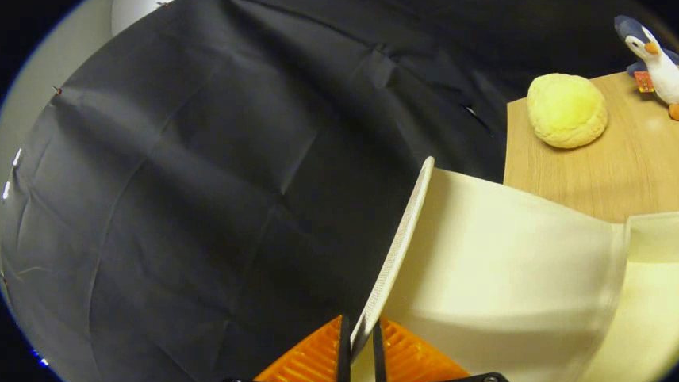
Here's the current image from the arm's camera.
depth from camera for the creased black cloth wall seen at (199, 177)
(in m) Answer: Estimated at 0.535 meters.
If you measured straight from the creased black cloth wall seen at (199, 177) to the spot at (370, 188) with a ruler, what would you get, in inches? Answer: About 17.1 inches apart.
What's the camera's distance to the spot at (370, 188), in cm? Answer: Approximately 69.8 centimeters.
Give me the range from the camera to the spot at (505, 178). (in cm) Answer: Roughly 46.3 centimeters.
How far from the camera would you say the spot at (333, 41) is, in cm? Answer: Roughly 68.2 centimeters from the viewpoint.
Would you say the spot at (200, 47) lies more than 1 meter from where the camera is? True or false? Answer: false
